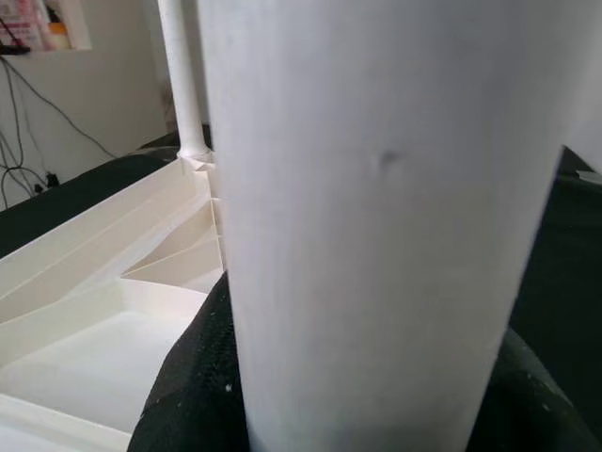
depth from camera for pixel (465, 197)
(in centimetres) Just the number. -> 4.6
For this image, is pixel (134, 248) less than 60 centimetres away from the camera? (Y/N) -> Y
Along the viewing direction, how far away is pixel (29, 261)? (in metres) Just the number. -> 0.317
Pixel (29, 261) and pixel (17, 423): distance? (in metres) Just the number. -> 0.152
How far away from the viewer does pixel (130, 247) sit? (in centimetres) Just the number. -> 35.8
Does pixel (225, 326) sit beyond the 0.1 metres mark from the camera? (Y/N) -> N
